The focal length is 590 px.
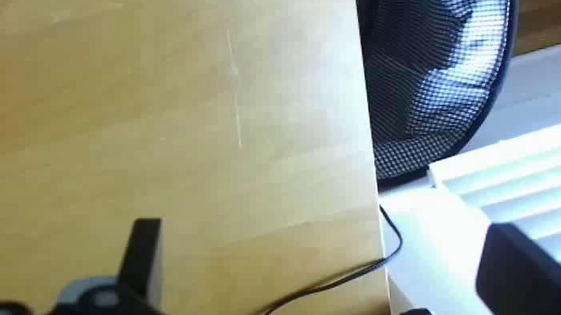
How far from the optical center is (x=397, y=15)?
82.3cm

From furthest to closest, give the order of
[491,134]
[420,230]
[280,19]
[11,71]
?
[491,134] → [420,230] → [280,19] → [11,71]

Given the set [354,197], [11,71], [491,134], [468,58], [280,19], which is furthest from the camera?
[491,134]

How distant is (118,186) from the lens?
43.3 centimetres

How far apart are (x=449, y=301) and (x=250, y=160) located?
0.892 ft

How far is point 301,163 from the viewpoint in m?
0.466

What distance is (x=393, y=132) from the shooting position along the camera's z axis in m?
0.846

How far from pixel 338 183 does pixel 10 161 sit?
0.826 ft

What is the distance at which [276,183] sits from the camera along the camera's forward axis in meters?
0.467

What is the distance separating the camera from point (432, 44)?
0.819m

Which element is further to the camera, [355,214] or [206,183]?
[355,214]

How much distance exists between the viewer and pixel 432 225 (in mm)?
707

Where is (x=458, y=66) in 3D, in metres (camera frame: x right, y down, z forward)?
(0.233, -0.121, 0.821)

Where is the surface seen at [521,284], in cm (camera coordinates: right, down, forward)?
(5.6, 3.0, 14.5)

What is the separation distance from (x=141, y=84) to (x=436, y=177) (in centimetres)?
47.4

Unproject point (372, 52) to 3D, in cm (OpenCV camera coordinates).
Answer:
(12.6, -14.6, 85.1)

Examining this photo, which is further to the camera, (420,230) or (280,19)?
(420,230)

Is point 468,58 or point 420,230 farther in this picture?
point 468,58

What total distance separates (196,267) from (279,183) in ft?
0.321

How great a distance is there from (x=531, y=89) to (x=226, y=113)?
80.8cm

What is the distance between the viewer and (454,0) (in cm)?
79.5

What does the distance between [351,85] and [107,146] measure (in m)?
0.186

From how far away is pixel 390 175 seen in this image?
2.761 feet
